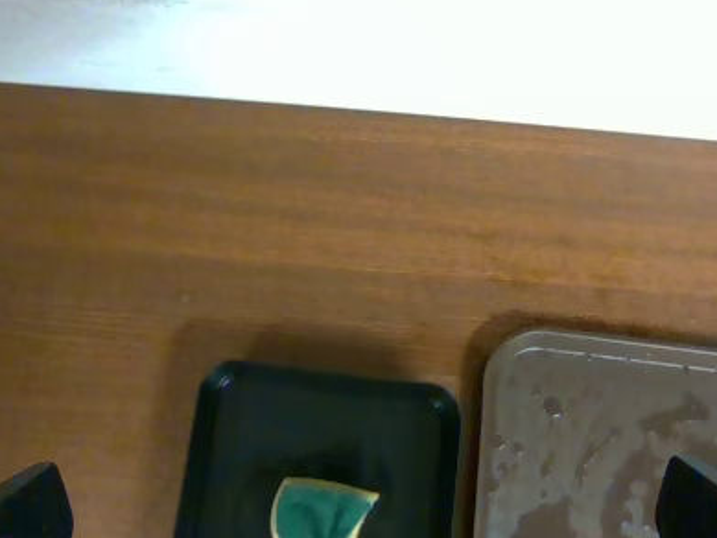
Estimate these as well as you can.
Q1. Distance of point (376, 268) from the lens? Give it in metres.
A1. Approximately 0.499m.

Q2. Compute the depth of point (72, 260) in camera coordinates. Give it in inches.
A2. Approximately 19.6in.

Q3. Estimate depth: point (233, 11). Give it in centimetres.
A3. Approximately 44.4cm.

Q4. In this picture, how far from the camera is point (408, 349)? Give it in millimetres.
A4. Approximately 478mm.

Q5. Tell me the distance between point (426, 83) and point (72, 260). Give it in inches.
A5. Approximately 13.0in.

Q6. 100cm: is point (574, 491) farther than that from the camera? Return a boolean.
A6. False

